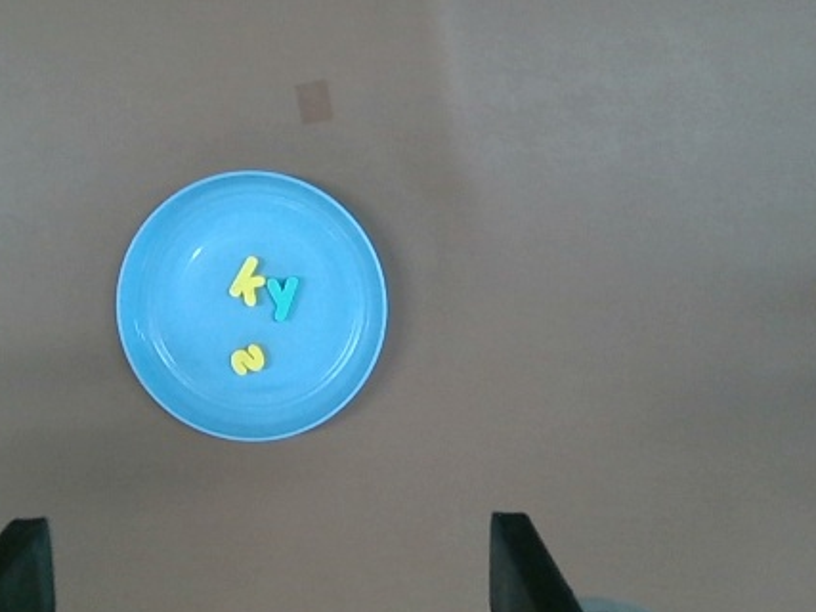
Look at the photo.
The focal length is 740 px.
<question>Is the blue plate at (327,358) leftwards compared to the claw? Write 1 for yes and 0 for no.</question>
<answer>0</answer>
<question>What is the depth gap between the gripper fingertips and the blue plate, along the approach direction only, in inches?</question>
<answer>To be level with the blue plate, the gripper must still advance 15.3 inches.</answer>
